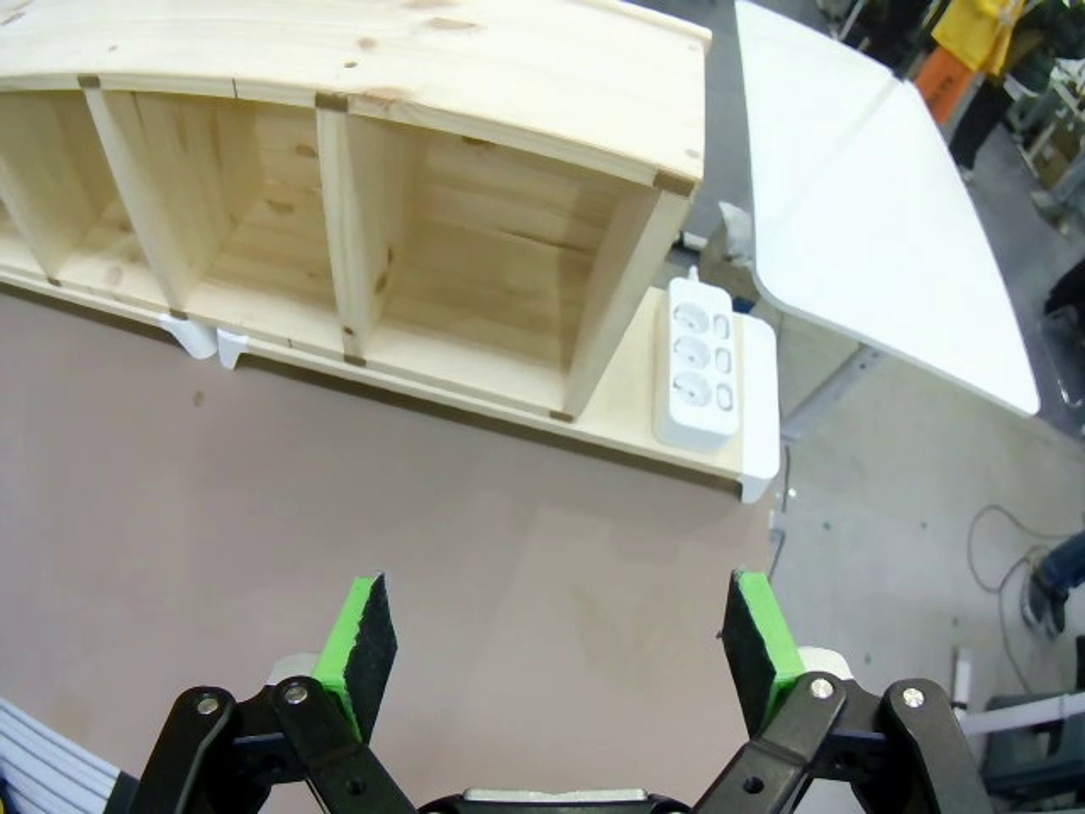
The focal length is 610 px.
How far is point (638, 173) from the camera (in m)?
0.304
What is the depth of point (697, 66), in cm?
36.2
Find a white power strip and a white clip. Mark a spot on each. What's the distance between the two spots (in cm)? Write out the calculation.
White power strip: pixel (695, 356), depth ≈ 56.3 cm
White clip: pixel (194, 338), depth ≈ 53.6 cm
Offset across the image ≈ 48.9 cm
Depth offset = 56.3 - 53.6 = 2.7 cm
Straight-line distance = sqrt(offset across the image^2 + depth offset^2) = sqrt(48.9^2 + 2.7^2) = 49.0 cm
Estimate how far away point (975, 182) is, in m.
3.102
